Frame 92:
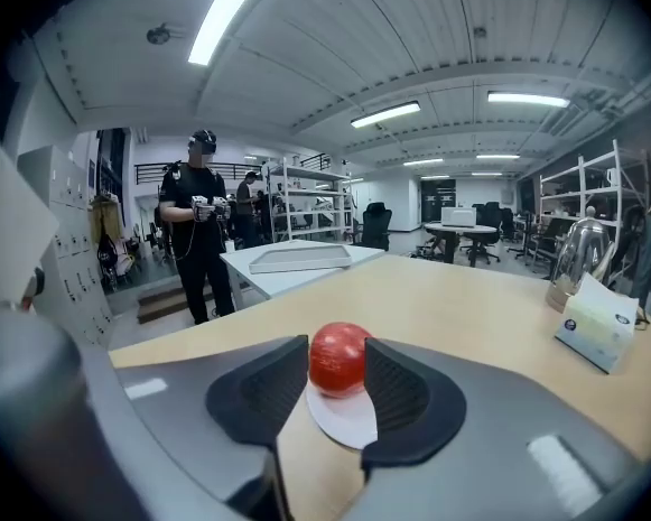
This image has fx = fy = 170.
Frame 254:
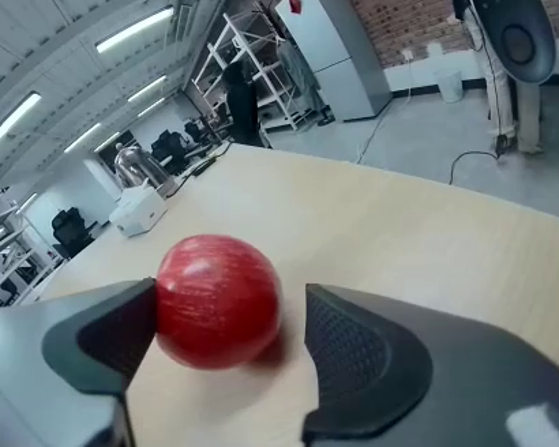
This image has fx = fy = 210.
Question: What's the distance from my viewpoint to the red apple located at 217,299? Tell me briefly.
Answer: Close to 0.095 m.

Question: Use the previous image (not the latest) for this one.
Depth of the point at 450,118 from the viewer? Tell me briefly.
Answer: 2.219 m or so.

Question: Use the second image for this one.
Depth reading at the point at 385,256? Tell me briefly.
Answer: 0.139 m.

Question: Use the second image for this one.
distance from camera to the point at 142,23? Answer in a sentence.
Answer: It's about 1.463 m away.

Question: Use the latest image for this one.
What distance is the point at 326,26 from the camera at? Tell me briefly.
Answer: About 1.422 m from the camera.

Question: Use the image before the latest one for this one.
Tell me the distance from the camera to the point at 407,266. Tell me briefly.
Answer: Somewhere near 0.577 m.

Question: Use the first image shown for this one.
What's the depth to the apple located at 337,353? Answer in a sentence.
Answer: I'd estimate 0.142 m.

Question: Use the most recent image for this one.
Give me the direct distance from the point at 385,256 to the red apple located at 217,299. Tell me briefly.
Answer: About 0.110 m apart.

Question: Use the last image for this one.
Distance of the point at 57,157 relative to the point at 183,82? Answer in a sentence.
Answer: That's roughly 3.836 m.

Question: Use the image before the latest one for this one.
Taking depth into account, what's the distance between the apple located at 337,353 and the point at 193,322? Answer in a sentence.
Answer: My estimate is 2.167 m.

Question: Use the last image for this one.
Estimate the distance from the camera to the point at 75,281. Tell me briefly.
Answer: Depth: 0.416 m.

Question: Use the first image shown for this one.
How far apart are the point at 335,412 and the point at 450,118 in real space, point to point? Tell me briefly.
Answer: Estimated: 4.378 m.

